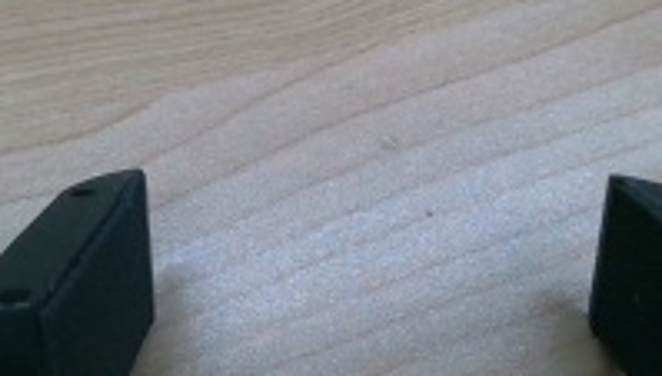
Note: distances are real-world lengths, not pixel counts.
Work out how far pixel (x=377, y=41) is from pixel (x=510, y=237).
4.4 cm
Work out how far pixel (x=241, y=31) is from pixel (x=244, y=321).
5.6 cm
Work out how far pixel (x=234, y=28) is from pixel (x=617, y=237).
7.9 cm
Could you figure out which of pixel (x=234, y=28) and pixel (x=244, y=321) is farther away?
Pixel (x=234, y=28)
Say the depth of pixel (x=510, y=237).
11.6 cm
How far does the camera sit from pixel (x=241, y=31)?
13.4 cm
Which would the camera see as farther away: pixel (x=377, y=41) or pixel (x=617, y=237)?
Pixel (x=377, y=41)
